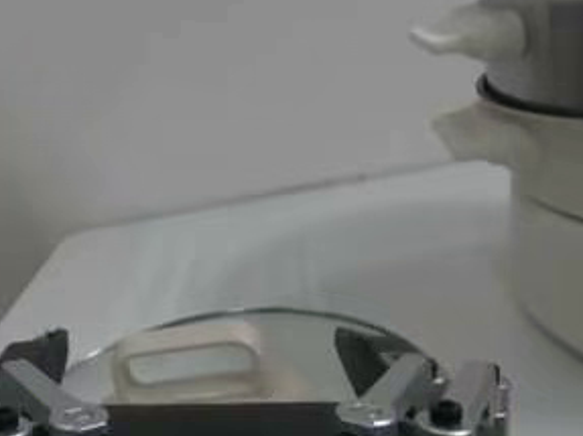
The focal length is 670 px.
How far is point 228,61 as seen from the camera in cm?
73.8

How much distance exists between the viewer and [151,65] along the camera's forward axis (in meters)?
0.73

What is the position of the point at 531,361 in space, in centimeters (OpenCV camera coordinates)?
(13.5, 8.2, 42.1)

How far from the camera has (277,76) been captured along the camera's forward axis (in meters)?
0.75

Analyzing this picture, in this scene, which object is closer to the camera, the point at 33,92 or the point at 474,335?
the point at 474,335

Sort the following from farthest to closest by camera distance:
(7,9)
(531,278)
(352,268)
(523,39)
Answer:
(7,9) > (352,268) > (531,278) > (523,39)

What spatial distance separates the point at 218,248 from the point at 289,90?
206 mm

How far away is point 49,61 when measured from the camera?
727mm

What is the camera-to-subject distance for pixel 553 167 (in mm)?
371

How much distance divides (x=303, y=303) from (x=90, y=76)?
0.39m

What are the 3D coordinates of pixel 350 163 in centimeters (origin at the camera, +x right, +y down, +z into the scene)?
(6.3, -6.3, 78.3)

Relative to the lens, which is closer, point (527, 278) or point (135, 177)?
point (527, 278)

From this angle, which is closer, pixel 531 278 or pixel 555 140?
pixel 555 140

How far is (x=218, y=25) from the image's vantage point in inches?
28.49

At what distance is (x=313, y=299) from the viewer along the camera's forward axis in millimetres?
534

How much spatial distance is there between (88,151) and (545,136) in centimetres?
54.4

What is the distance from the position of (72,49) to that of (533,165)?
21.00 inches

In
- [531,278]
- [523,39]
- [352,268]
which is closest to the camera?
[523,39]

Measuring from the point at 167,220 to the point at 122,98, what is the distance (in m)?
0.15

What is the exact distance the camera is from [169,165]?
77.4 cm

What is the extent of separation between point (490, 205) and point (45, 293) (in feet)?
1.40

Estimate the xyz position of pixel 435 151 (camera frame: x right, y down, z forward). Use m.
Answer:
(0.155, -0.076, 0.782)

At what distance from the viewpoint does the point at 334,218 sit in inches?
26.98
